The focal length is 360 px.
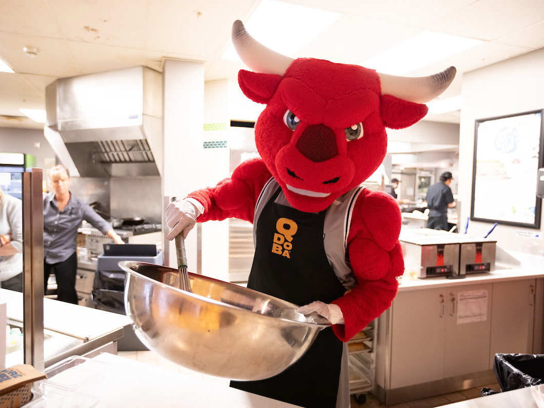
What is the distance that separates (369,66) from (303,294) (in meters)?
3.47

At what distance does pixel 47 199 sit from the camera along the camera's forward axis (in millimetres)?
3341

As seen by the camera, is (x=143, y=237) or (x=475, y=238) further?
(x=143, y=237)

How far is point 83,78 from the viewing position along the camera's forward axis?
4236 mm

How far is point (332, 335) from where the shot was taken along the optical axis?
4.00 ft

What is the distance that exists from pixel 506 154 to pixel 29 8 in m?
4.31

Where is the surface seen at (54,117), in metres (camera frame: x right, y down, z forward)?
(-2.76, -1.10, 4.51)

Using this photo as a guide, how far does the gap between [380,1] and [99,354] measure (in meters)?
2.63

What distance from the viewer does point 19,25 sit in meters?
2.90

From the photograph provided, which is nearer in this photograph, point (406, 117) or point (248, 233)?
point (406, 117)

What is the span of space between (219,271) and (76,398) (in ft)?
12.1

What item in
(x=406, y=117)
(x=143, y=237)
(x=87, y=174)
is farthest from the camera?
(x=87, y=174)

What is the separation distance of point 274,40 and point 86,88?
95.6 inches

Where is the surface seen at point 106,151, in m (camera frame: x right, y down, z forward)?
(-2.30, -0.73, 4.96)

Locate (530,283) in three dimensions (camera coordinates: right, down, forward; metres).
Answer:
(2.01, 0.62, 2.83)

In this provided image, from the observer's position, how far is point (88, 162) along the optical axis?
16.6 feet

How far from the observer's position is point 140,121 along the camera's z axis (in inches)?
153

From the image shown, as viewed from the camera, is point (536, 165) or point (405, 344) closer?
point (405, 344)

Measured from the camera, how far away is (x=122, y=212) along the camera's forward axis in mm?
5287

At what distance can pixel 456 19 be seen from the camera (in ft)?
9.05

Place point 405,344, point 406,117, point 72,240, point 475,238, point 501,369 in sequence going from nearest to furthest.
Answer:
point 406,117
point 501,369
point 405,344
point 475,238
point 72,240

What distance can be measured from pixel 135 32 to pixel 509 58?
3517mm

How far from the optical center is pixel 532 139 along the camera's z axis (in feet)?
10.9
